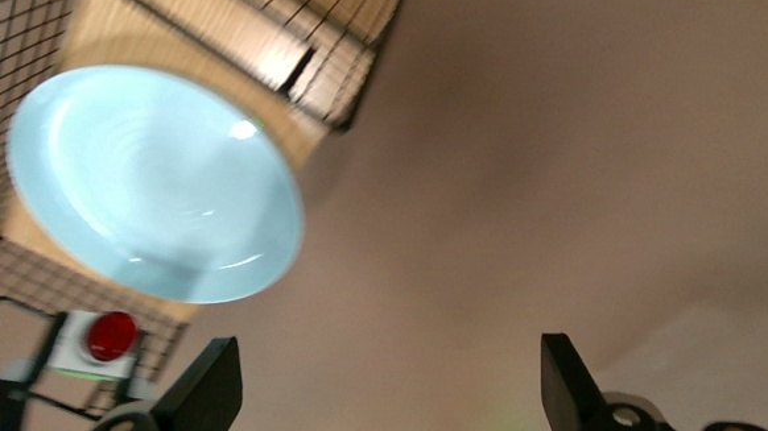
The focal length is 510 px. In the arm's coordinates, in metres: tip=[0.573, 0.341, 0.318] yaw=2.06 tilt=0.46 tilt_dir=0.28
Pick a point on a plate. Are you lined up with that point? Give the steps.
Plate: at (147, 183)
Going straight down, the gripper lands at: (446, 26)
Gap right in the picture ≈ -0.191 m
Gap up in the picture ≈ -0.057 m
Picture right, in the arm's axes = (cos(yaw), sin(yaw)) = (cos(2.06), sin(2.06)) = (-0.470, 0.883)
Picture up, in the arm's axes = (-sin(yaw), cos(yaw)) = (-0.883, -0.470)
Move = gap right × picture right + gap up × picture up = -0.191 × (-0.470, 0.883) + (-0.057) × (-0.883, -0.470) = (0.140, -0.142) m
Target = tip + move = (0.573, 0.341) + (0.140, -0.142) = (0.713, 0.199) m
Distance to move = √(0.140² + (-0.142)²) = 0.199 m
Lined up (within 0.02 m)? 0.199 ≥ 0.02, so no
